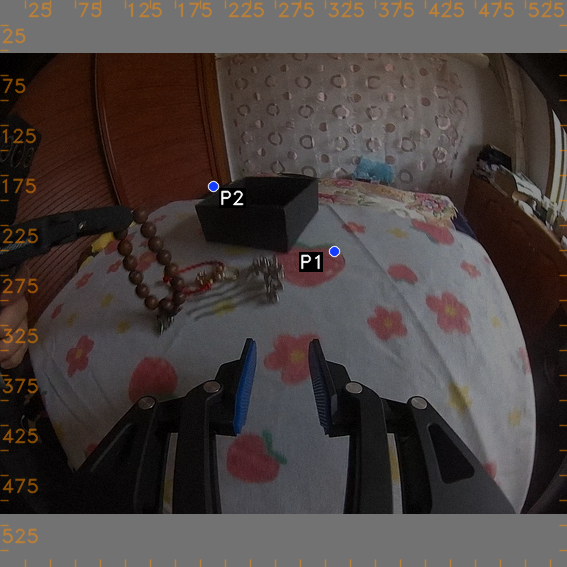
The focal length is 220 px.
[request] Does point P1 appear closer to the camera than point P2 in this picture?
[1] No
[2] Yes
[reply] 2
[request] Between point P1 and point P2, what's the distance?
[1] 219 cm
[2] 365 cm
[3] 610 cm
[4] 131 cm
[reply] 4
